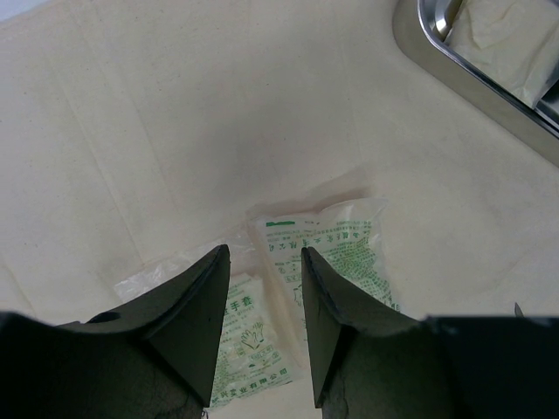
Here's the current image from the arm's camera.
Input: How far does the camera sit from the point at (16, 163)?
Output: ~20.9 cm
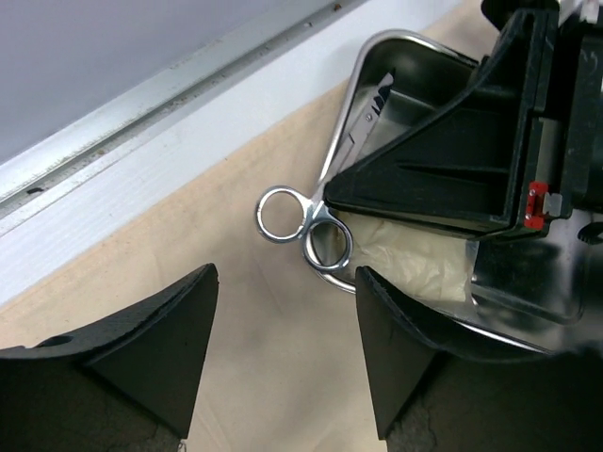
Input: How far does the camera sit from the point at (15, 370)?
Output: ~4.5 cm
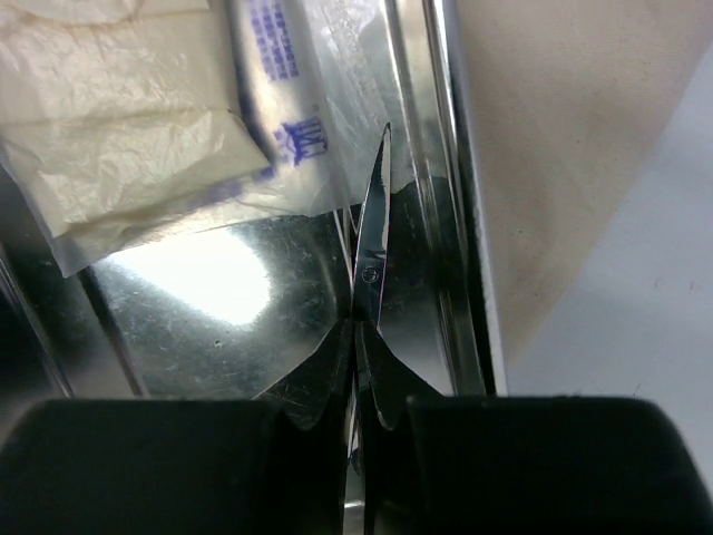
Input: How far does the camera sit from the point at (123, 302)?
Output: ~15.2 cm
